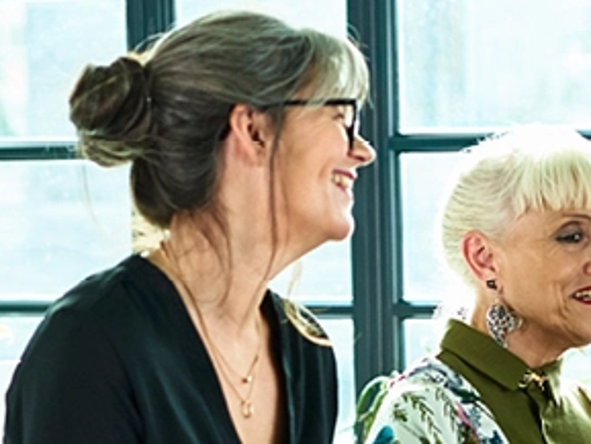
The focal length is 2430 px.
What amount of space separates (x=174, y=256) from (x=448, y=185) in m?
0.73

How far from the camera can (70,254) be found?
4927 mm

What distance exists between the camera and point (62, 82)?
192 inches

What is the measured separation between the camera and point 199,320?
213 centimetres

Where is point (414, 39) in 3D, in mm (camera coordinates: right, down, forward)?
(225, -343, 4601)

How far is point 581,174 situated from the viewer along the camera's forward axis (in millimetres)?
2754

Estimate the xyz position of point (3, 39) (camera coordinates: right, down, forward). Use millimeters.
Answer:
(-579, -361, 4912)

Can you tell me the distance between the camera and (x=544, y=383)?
106 inches

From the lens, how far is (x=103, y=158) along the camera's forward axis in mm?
2135

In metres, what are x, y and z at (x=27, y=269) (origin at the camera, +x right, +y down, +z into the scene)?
(-0.54, 0.10, 4.94)

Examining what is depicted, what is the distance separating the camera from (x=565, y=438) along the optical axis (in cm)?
270

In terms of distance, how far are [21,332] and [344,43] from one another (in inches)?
111

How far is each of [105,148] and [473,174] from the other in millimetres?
755

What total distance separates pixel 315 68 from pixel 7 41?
2820mm

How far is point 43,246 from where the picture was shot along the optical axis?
4931 millimetres

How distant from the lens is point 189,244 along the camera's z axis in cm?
215

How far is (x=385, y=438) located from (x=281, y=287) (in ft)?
0.72
